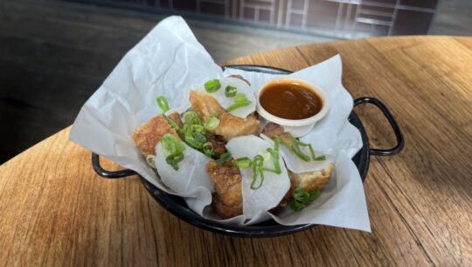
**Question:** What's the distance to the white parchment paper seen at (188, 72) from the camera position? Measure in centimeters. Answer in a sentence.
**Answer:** The white parchment paper seen at (188, 72) has a depth from the camera of 62.7 cm.

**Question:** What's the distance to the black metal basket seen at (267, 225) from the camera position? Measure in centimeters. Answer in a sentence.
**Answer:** The black metal basket seen at (267, 225) has a depth from the camera of 48.9 cm.

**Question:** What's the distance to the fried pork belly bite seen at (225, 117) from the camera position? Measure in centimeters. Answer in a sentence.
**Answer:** The fried pork belly bite seen at (225, 117) has a depth from the camera of 55.6 cm.

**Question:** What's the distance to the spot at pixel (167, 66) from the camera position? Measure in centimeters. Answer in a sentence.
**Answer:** The spot at pixel (167, 66) has a depth from the camera of 61.7 cm.

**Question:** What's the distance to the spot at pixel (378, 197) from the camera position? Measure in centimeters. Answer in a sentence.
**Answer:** The spot at pixel (378, 197) has a depth from the camera of 54.1 cm.

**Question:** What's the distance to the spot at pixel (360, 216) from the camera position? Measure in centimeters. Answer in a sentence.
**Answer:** The spot at pixel (360, 216) has a depth from the camera of 46.9 cm.

